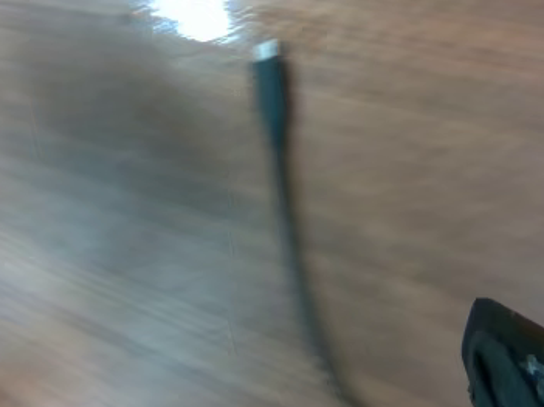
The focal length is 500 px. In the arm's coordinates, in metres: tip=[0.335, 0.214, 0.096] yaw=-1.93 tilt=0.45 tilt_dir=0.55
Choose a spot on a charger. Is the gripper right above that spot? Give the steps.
Charger: pixel (273, 155)
Spot straight below the gripper: (324, 187)
Error right in the image: about -0.021 m
Error up in the image: about 0.010 m
Image right, in the arm's axes = (cos(yaw), sin(yaw)) = (cos(-1.93), sin(-1.93)) = (-0.352, -0.936)
Image up, in the arm's axes = (-sin(yaw), cos(yaw)) = (0.936, -0.352)
Move = error right * image right + error up * image up = -0.021 * (-0.352, -0.936) + 0.010 * (0.936, -0.352) = (0.017, 0.016) m
Goal = tip + move = (0.335, 0.214) + (0.017, 0.016) = (0.352, 0.230) m
Distance to move = sqrt(0.017^2 + 0.016^2) = 0.023 m
Lined up (within 0.02 m)? 0.023 >= 0.02, so no
